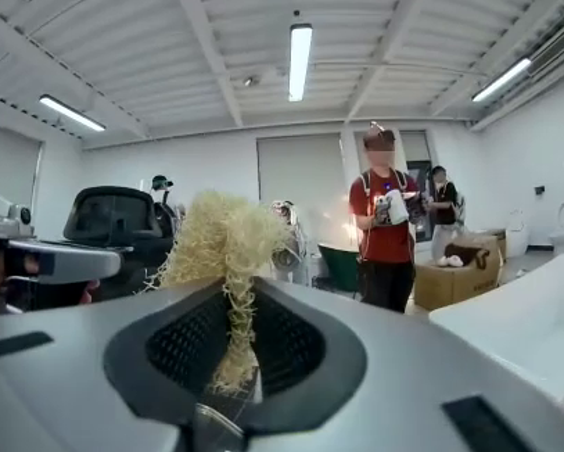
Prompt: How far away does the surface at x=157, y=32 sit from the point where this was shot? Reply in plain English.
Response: The surface at x=157, y=32 is at a depth of 1.19 m.

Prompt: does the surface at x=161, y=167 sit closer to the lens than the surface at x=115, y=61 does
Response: Nope.

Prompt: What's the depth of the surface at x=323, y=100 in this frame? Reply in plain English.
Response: The estimated depth of the surface at x=323, y=100 from the camera is 2.93 m.

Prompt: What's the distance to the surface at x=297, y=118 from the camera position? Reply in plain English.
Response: The surface at x=297, y=118 sits 3.18 m from the camera.

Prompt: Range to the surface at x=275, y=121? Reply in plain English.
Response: Along the camera's viewing axis, the surface at x=275, y=121 is 3.18 m out.

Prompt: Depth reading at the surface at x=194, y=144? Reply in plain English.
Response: The surface at x=194, y=144 has a depth from the camera of 3.31 m.

